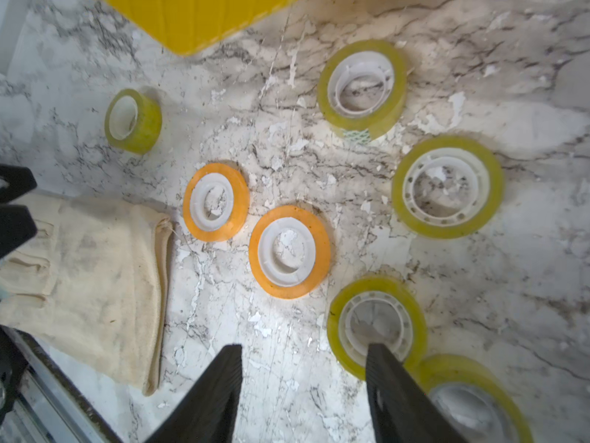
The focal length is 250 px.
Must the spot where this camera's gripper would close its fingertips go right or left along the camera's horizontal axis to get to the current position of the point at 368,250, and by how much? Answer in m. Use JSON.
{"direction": "right", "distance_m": 0.041}

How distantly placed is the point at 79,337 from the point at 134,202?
0.404 feet

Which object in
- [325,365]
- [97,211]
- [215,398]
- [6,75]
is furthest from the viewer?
[6,75]

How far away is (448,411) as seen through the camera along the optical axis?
123mm

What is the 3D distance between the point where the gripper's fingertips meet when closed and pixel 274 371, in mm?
76

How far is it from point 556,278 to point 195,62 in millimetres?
265

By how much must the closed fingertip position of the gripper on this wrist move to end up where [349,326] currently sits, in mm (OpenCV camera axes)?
(28, 2, 37)

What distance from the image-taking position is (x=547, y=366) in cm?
11.1

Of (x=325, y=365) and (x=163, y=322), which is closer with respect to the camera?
(x=325, y=365)

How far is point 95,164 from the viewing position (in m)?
0.24

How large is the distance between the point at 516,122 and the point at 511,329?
94 millimetres

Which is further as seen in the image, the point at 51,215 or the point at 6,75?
the point at 6,75

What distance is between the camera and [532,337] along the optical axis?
4.46 inches

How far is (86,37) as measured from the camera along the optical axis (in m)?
0.27

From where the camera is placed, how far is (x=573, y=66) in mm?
115

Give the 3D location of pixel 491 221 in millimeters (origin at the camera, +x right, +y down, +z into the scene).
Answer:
(98, 0, 122)

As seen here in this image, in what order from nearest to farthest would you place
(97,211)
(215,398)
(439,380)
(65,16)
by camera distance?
1. (215,398)
2. (439,380)
3. (97,211)
4. (65,16)

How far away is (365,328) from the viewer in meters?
0.14

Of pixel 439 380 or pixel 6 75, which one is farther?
pixel 6 75

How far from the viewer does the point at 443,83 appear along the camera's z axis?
135 millimetres

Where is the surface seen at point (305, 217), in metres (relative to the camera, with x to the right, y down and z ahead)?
(0.007, -0.002, 0.151)

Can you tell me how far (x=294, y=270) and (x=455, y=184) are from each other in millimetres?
101

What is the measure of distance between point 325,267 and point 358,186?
0.05 metres

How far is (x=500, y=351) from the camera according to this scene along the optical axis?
117 mm

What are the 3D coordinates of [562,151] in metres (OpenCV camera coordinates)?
(0.125, -0.030, 0.114)

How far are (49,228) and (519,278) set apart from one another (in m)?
0.38

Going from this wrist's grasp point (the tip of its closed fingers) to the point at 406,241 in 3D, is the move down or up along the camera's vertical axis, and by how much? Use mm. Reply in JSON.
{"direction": "up", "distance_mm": 40}
